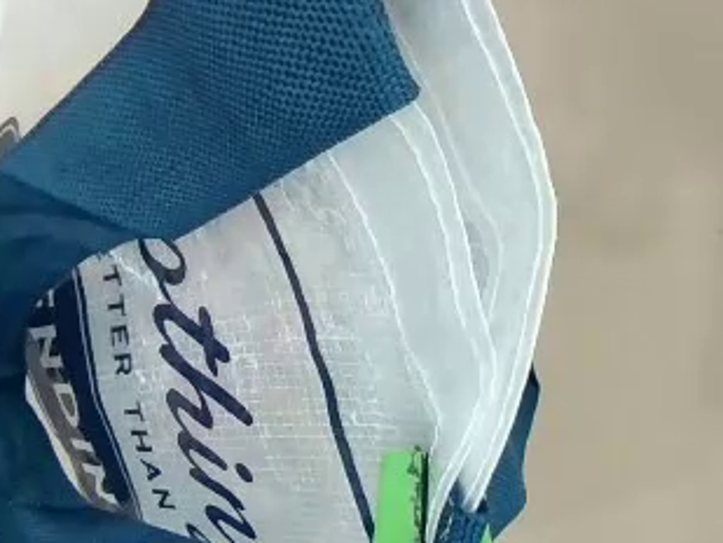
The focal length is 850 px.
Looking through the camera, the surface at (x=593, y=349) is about 0.434 meters away.
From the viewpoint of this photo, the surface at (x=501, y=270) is 0.129 meters away.
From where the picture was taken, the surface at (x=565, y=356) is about 0.429 meters away.
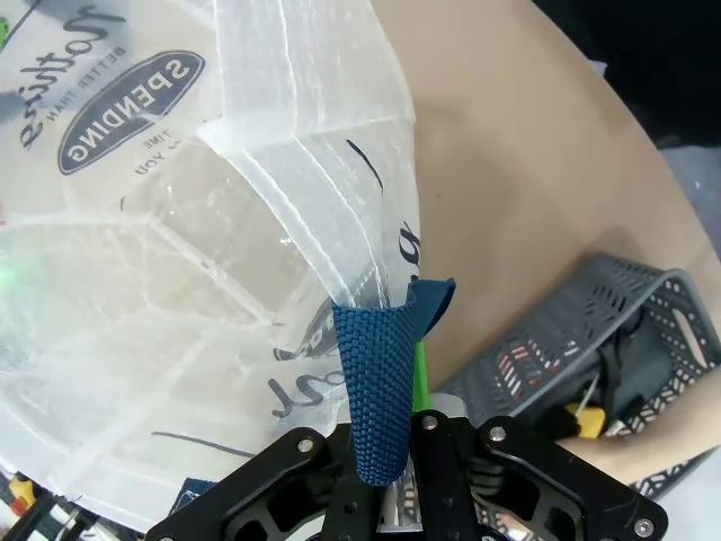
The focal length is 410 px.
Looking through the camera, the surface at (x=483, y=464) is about 0.091 meters away.
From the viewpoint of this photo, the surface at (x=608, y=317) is 0.259 meters away.
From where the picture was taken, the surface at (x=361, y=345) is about 0.079 meters away.
